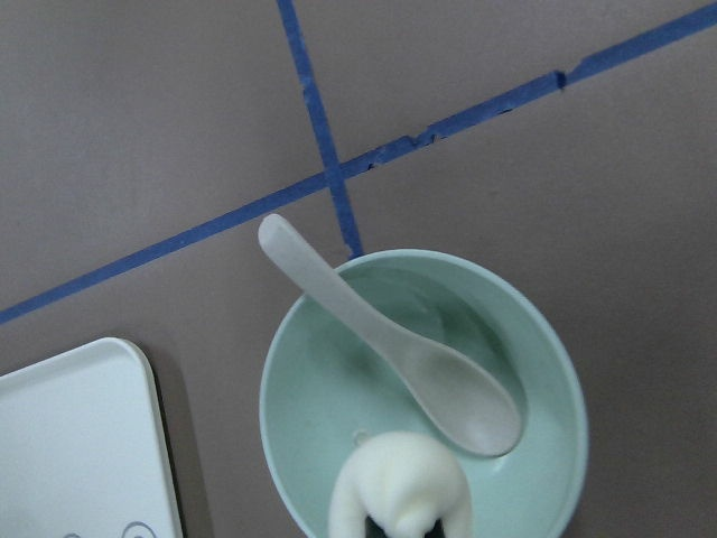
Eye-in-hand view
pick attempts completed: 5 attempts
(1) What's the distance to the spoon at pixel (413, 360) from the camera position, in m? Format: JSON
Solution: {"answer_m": 0.241}
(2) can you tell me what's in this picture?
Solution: a pale spoon rests in a light green bowl on a grey-brown surface marked with blue lines, with part of a white tray-like item at the left and a white gripper tip at the bottom.
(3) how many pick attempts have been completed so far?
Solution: 5 pick attempts have been completed.
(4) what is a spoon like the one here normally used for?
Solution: scooping and eating food
